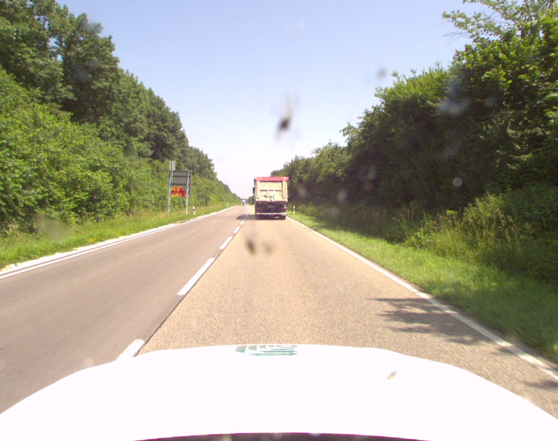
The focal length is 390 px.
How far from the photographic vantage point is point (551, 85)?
11217mm

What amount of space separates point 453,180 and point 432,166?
1.53 meters

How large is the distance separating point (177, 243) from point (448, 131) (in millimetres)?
11605

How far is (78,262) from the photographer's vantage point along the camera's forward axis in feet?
30.8

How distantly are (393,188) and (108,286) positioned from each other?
18572mm

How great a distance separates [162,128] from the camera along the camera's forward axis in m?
61.6

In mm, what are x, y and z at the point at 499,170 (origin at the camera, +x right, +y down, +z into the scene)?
(6951, -1593, 12508)

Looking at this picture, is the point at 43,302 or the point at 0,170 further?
the point at 0,170

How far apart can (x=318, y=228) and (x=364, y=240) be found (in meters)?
5.98

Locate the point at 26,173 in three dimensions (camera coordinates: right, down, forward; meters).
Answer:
(-11.06, -2.04, 16.22)

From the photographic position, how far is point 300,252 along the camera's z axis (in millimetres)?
11430

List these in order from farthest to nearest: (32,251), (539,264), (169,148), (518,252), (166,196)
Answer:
(169,148) > (166,196) > (32,251) > (518,252) > (539,264)

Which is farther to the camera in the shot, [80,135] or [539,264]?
[80,135]

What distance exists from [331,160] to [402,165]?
2211 cm

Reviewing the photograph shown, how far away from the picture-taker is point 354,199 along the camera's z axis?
3181 centimetres

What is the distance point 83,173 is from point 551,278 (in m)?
21.0

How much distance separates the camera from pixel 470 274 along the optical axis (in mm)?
7800

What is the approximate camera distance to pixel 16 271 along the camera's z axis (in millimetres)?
8142

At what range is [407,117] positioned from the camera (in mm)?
17360

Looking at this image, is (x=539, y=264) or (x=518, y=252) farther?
(x=518, y=252)

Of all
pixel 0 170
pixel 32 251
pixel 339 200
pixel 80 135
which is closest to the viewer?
pixel 32 251

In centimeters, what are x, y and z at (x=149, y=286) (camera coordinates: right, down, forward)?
(-234, 116, 688)

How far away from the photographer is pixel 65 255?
10.6 m
